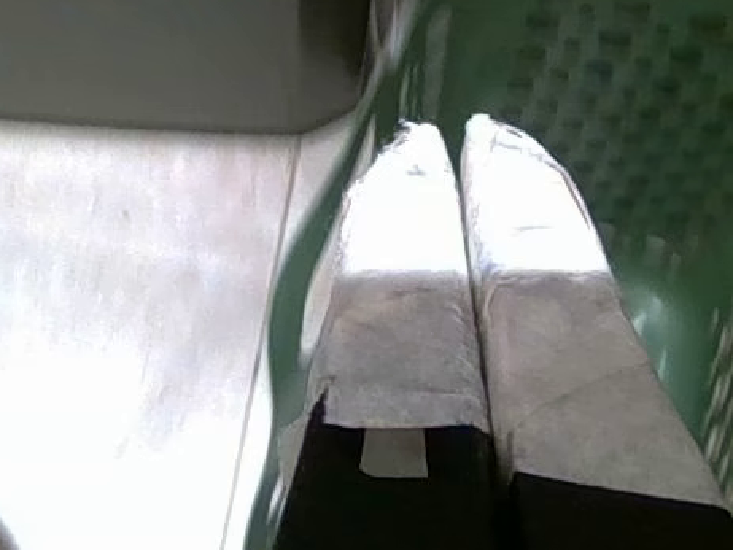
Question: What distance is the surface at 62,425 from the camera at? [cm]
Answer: about 68.6 centimeters

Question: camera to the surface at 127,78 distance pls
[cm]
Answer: about 68.4 centimeters

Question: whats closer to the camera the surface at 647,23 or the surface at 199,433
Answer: the surface at 647,23

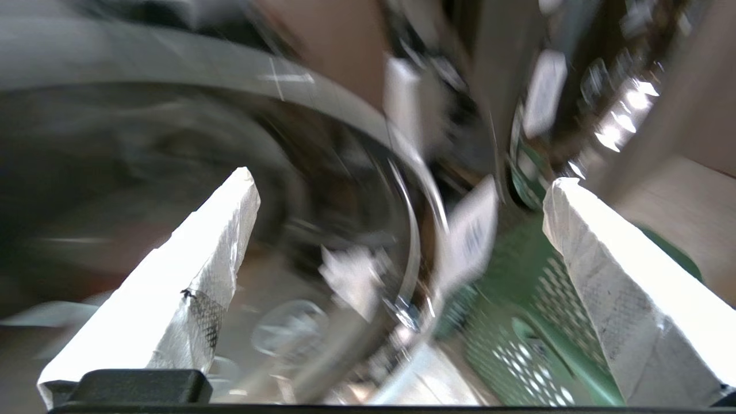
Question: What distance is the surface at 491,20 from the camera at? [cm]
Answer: about 38.2 centimeters

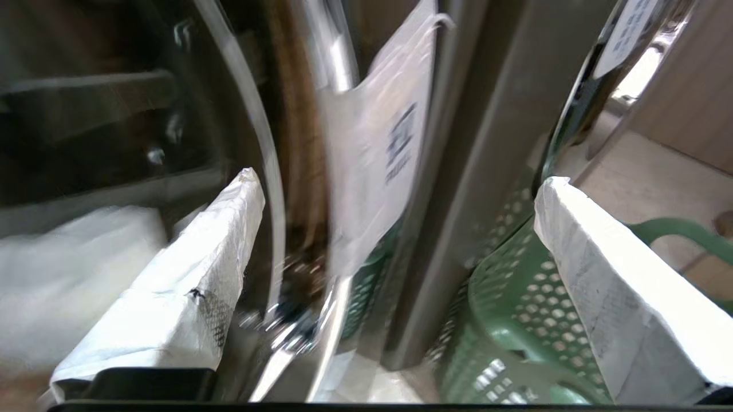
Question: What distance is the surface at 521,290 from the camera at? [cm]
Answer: about 62.6 centimeters

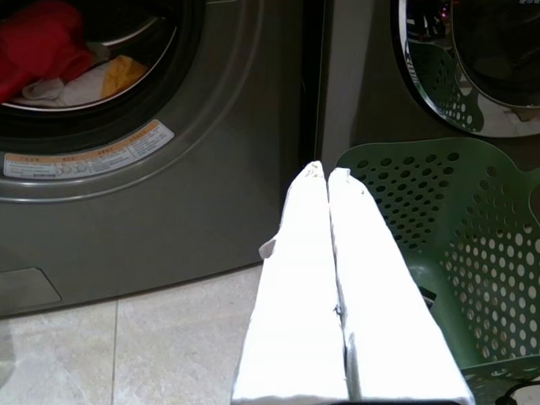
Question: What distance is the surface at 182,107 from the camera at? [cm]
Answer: about 63.7 centimeters

